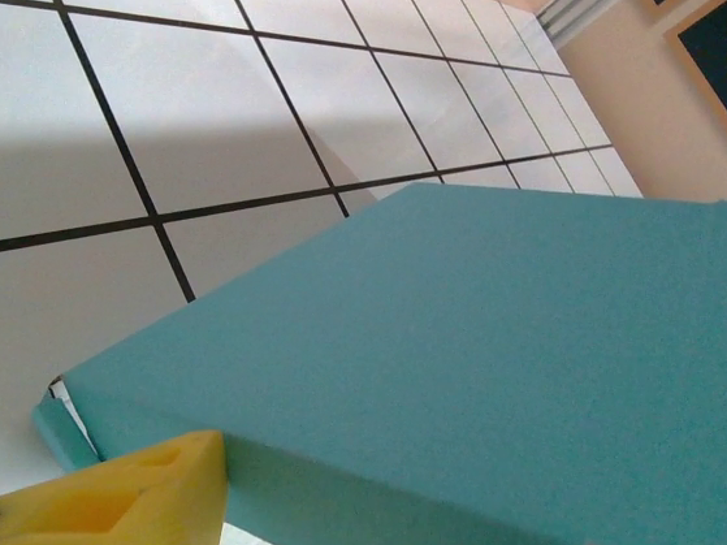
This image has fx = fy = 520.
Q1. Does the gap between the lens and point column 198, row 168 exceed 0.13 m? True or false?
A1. True.

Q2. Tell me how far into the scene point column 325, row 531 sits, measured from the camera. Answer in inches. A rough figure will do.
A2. ~4 in.

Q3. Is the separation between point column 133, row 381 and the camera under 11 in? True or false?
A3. True.

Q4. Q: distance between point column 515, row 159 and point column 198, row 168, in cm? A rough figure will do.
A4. ~29 cm.

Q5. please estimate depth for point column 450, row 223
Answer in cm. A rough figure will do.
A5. ~21 cm.

